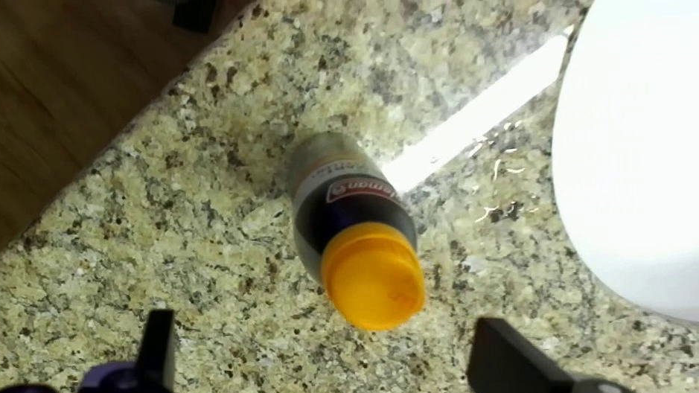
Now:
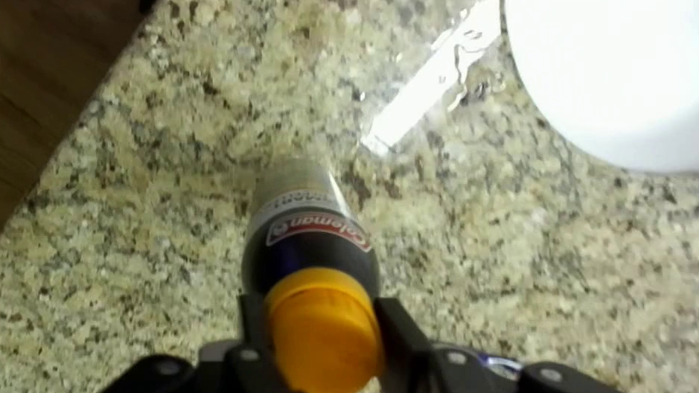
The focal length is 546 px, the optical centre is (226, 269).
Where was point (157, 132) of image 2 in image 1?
[172, 193]
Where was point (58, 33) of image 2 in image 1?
[87, 31]
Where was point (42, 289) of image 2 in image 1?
[24, 330]
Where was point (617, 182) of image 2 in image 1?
[636, 325]
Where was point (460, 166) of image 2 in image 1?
[479, 280]
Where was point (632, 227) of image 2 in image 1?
[643, 372]
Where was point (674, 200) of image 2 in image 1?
[690, 352]
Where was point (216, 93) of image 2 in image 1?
[240, 166]
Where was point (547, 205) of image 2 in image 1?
[561, 335]
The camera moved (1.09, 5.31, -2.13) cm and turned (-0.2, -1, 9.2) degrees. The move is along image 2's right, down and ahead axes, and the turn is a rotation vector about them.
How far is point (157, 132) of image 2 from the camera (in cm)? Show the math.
In image 1: (172, 193)
Lens distortion: small
Without the rotation = (172, 193) rotated by (0.2, 1, -9.2) degrees = (170, 200)
Disparity in y = 200 − 132 = 68 px
Pixels from centre = 200 − 269 = -69 px
Depth = (focal length × move down − pixels from centre × move ahead) / disparity = (546 × 5.31 − (-69) × (-2.13)) / 68 = (2899.26 − 146.97) / 68 = 2752.29 / 68 = 40.5 cm
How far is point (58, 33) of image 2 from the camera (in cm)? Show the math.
In image 1: (87, 31)
Lens distortion: small
Without the rotation = (87, 31) rotated by (0.2, 1, -9.2) degrees = (61, 54)
Disparity in y = 54 − 33 = 21 px
Pixels from centre = 54 − 269 = -215 px
Depth = (focal length × move down − pixels from centre × move ahead) / disparity = (546 × 5.31 − (-215) × (-2.13)) / 21 = (2899.26 − 457.95) / 21 = 2441.31 / 21 = 116.3 cm
